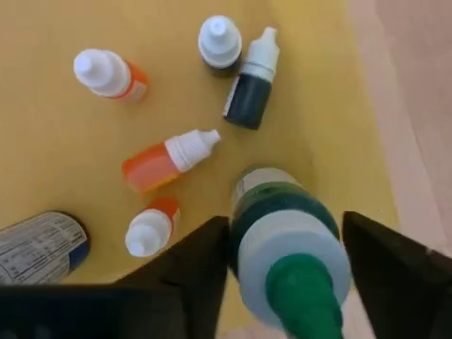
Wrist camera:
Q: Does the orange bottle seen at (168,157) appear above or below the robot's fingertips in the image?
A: above
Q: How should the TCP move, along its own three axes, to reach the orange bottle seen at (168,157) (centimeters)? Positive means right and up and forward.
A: [-5.4, +1.0, +4.3]
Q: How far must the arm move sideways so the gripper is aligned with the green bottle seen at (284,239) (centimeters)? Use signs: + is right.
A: -0.4
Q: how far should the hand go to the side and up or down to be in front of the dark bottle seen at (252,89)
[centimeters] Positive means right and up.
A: [-1.3, +4.0]
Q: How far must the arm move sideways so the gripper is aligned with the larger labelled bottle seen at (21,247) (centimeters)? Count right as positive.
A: -10.3
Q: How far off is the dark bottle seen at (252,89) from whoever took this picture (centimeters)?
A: 14.7
